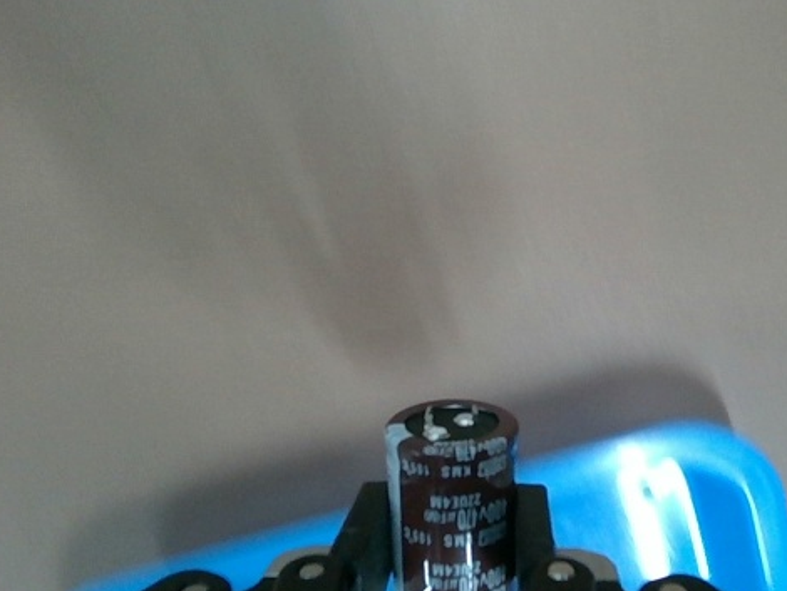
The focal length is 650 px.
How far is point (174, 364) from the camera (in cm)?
22.8
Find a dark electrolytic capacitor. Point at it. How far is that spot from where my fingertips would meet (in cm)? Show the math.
Where the fingertips would meet: at (451, 545), depth ~ 16.4 cm
Dark electrolytic capacitor: at (451, 451), depth ~ 13.4 cm
Ahead = object depth - fingertip depth = 13.4 - 16.4 = -3.0 cm
Right of the fingertips ~ 0.2 cm
Down from the fingertips ~ -3.1 cm
Straight-line distance = sqrt(ahead**2 + right**2 + down**2) = sqrt((-3.0)**2 + 0.2**2 + (-3.1)**2) = 4.3 cm
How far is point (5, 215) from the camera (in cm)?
21.4
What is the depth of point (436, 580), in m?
0.140
